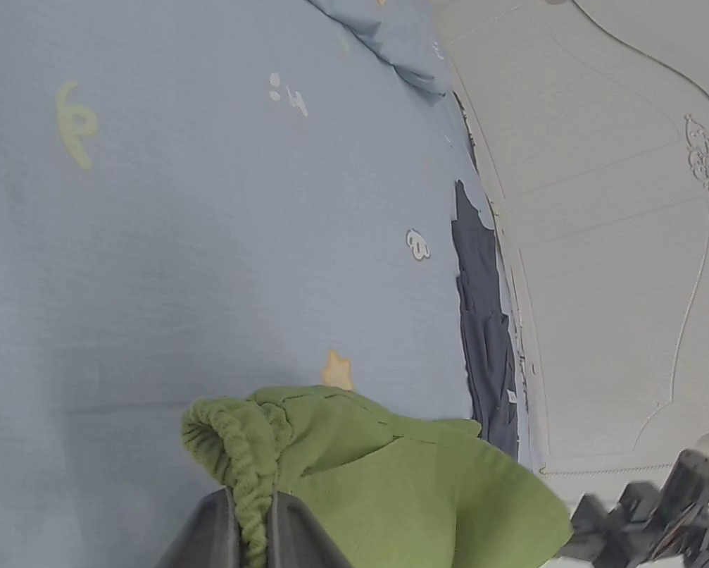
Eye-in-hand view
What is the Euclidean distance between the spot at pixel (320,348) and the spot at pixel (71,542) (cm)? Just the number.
18.9

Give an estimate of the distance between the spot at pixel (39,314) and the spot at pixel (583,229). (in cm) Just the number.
98.7

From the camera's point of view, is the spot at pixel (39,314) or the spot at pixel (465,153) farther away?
spot at pixel (465,153)

